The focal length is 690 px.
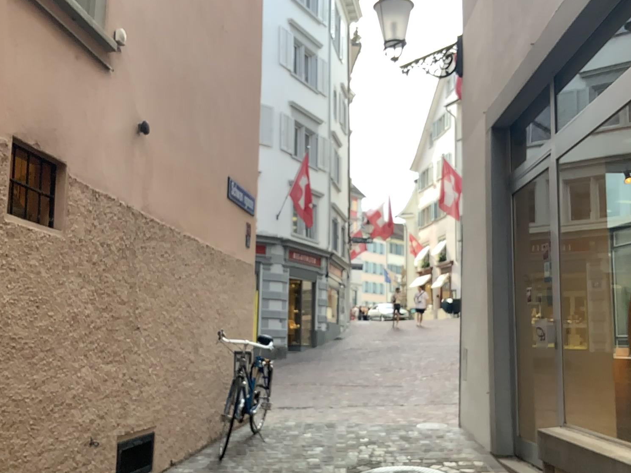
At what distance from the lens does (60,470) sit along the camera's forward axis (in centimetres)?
357

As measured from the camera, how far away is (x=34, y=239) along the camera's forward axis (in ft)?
11.1

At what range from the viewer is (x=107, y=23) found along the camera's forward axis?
426 cm

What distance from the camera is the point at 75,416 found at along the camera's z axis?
375 cm

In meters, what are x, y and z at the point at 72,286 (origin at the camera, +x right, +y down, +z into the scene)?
(-1.30, 0.27, 3.73)

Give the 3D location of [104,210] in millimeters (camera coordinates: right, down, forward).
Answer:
(-1257, -152, 4148)

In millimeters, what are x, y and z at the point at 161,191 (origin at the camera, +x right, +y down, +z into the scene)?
(-1111, -322, 5017)

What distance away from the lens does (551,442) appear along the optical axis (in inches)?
153

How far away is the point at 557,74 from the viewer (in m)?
4.29

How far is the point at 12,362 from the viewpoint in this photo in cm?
319

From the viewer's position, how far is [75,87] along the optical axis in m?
3.84

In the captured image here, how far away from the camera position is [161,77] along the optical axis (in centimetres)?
500

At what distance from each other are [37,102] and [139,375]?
195 cm
